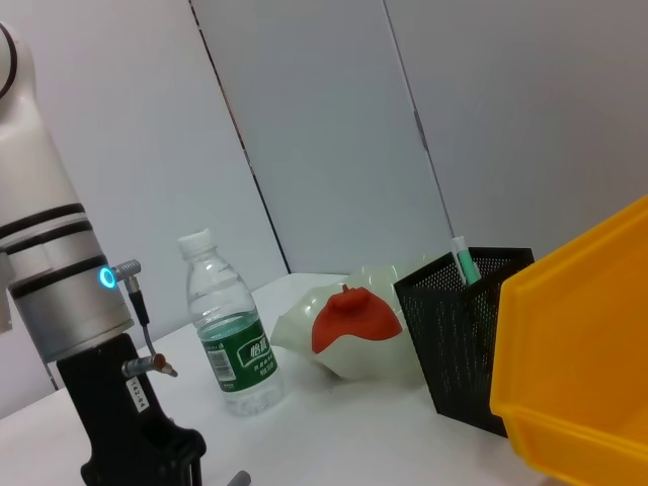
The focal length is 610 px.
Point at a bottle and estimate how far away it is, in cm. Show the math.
Pixel: (221, 304)
Edge pixels: (195, 234), (260, 410)
Apparent size = √((260 - 195)² + (410 - 234)²) = 188 px
True size ≈ 17.6 cm
Depth = focal length × true size / apparent size = 610 × 17.6 / 188 = 57.1 cm
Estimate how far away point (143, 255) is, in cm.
94.7
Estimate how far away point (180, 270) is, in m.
0.978
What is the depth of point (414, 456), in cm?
43.2
